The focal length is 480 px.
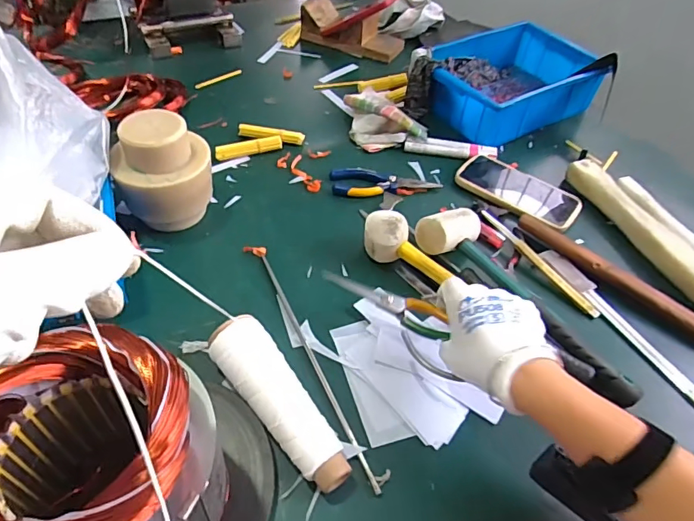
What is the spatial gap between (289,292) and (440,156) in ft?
1.145

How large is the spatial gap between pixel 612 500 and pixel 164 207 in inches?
20.04

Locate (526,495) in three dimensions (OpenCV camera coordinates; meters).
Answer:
(0.156, 0.204, 0.416)

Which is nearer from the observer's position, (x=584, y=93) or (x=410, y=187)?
(x=410, y=187)

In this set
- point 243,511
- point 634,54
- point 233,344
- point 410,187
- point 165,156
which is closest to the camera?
point 243,511

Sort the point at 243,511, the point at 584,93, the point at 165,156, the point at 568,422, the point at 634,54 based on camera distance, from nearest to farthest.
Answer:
the point at 568,422, the point at 243,511, the point at 165,156, the point at 584,93, the point at 634,54

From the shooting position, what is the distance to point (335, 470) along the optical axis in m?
0.391

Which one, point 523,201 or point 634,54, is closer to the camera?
point 523,201

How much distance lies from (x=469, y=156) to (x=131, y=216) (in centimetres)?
48.7

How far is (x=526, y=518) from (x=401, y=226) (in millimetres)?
306

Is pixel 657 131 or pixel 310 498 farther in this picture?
pixel 657 131

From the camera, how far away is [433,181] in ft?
2.294

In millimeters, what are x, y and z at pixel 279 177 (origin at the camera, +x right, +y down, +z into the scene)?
(-96, -119, 681)

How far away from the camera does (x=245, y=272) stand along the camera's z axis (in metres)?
0.563

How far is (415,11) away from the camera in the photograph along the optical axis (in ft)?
3.240

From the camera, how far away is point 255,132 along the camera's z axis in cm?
73.0

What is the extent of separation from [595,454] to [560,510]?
0.100 meters

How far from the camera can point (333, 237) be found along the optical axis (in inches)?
24.00

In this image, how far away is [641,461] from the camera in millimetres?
319

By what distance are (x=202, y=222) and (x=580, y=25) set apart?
66.43 inches

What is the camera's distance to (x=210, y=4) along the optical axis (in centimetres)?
91.4

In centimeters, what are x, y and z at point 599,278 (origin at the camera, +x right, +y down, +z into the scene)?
(30.5, 2.2, 57.7)

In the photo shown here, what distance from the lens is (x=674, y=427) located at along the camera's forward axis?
1.595ft
